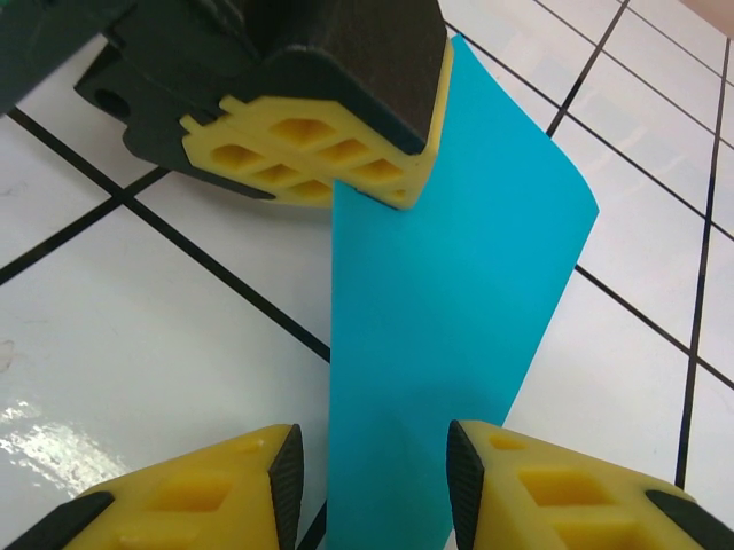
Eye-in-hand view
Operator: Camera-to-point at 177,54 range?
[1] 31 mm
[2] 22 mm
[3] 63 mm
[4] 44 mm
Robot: 3
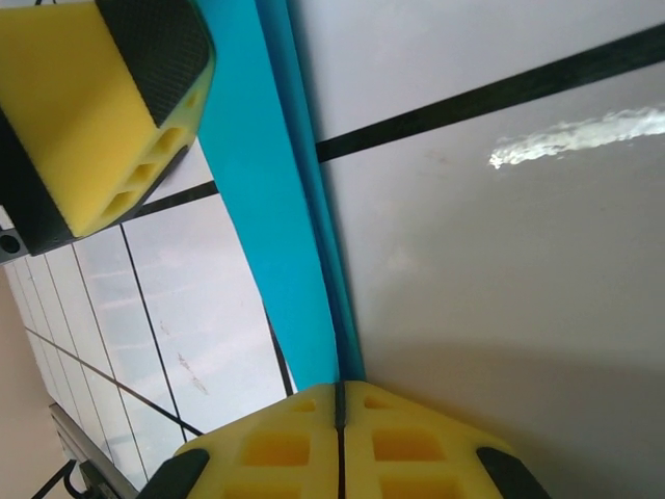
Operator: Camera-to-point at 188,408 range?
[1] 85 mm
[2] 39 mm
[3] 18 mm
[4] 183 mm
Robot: 4
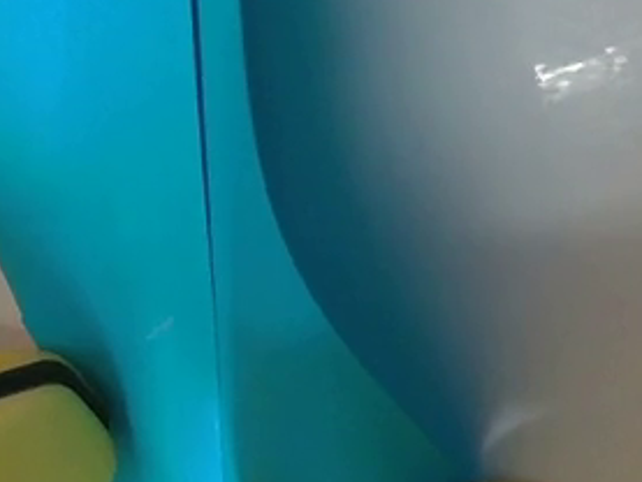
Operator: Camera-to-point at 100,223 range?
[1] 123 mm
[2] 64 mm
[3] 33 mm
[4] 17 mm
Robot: 1
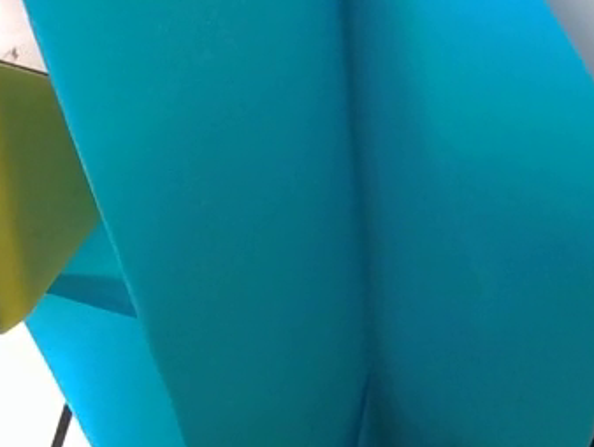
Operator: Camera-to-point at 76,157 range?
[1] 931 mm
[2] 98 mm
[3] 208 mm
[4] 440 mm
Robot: 2
